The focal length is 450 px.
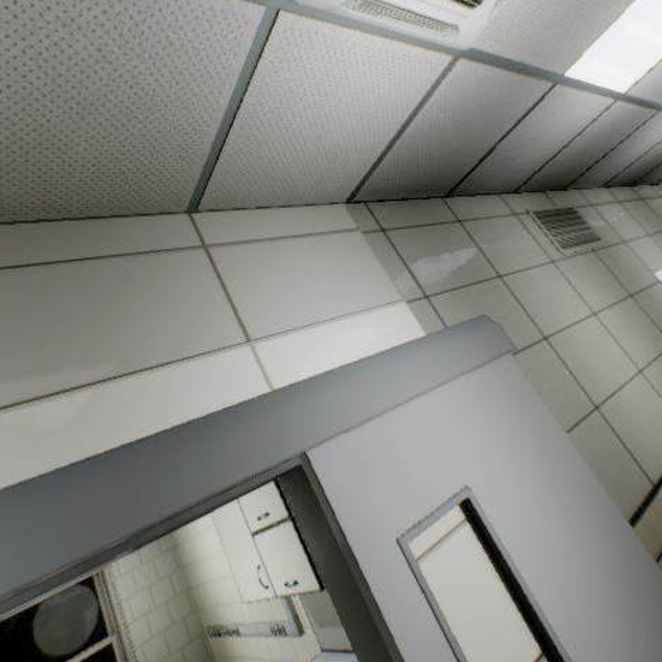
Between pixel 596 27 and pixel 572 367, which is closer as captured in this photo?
pixel 596 27

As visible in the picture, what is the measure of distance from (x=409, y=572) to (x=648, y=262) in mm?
4512

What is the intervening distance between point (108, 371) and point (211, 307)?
483mm

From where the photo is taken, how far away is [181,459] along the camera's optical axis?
1.38 metres

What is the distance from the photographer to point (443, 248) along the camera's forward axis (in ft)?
9.71

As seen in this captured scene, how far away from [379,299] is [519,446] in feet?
3.14

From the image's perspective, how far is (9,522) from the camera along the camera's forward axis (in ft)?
3.62

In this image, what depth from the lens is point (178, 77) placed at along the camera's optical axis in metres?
1.36

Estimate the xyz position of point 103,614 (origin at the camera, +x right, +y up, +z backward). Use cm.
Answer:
(-261, -320, -534)

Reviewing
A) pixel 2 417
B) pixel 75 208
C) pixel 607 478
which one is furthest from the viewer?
pixel 607 478

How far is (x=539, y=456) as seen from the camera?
2279 millimetres

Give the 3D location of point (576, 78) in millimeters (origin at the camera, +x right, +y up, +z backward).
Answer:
(1454, 1514, -2657)

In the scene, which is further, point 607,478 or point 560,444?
point 607,478

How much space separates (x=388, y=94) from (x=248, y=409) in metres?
1.48

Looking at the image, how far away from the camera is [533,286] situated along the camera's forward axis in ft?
10.8

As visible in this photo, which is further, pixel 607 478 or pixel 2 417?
pixel 607 478

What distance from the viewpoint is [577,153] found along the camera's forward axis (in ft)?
12.5

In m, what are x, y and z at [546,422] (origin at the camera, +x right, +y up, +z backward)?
(1.09, -0.45, -2.44)

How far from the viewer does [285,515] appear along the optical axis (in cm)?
272

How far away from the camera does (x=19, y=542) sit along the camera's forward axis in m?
1.10

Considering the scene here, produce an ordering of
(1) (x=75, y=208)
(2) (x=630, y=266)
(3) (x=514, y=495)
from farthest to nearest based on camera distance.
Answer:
(2) (x=630, y=266)
(3) (x=514, y=495)
(1) (x=75, y=208)

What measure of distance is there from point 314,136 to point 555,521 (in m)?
1.99

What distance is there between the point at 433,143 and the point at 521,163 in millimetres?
1254
